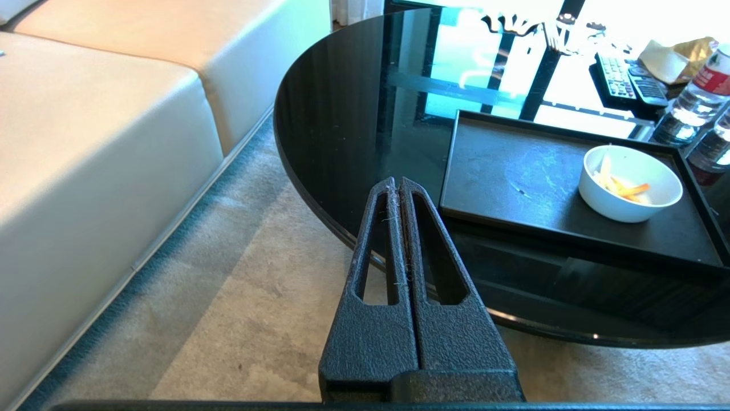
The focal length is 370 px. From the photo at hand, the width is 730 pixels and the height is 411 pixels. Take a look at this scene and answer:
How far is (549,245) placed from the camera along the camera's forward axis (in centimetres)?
47.5

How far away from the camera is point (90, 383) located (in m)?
0.766

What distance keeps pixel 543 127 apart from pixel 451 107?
163mm

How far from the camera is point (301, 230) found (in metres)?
1.046

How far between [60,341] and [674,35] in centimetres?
134.6

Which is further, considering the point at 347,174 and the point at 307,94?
the point at 307,94

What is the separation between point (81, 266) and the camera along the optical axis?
64.8 cm

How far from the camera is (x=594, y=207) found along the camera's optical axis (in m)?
0.508

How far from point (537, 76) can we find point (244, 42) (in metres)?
0.718

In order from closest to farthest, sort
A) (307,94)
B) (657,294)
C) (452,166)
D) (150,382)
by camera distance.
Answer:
(657,294), (452,166), (307,94), (150,382)

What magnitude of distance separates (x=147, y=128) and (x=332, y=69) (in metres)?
0.380

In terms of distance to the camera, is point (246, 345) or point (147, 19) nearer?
point (246, 345)

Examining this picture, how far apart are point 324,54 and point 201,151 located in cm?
38.9

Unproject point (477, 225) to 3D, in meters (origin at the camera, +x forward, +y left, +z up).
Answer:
(0.493, -0.148, -0.017)

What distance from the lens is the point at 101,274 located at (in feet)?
2.298

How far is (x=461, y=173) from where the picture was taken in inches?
21.84

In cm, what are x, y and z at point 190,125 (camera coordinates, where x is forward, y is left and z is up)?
(84.5, 40.0, 20.0)

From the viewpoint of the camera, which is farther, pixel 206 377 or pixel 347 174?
pixel 206 377

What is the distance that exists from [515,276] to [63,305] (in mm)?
728

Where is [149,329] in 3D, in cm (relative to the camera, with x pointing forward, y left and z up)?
(84.9, 49.6, -26.5)

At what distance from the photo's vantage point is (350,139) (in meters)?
0.605

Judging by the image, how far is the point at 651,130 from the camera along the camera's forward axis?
672 mm

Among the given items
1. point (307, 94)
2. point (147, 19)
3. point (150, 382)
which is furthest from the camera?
point (147, 19)
